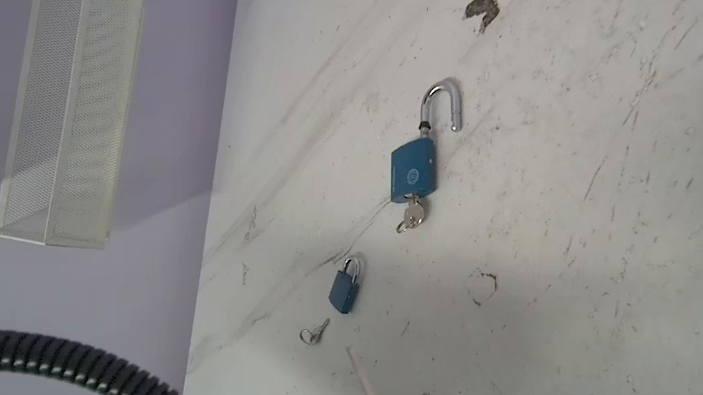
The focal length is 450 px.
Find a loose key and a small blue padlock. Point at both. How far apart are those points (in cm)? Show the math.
Loose key: pixel (313, 333), depth ~ 40.8 cm
Small blue padlock: pixel (345, 292), depth ~ 36.2 cm
Difference across the image ~ 5.3 cm
Depth difference = 40.8 - 36.2 = 4.6 cm
Total distance = sqrt(difference across the image**2 + depth difference**2) = sqrt(5.3**2 + 4.6**2) = 7.0 cm
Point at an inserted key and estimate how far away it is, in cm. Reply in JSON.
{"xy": [410, 218], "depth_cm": 31.5}
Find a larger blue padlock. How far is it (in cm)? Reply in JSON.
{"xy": [414, 172], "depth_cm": 30.9}
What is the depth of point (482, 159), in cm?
28.2
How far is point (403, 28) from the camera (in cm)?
36.3
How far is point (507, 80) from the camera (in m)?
0.274
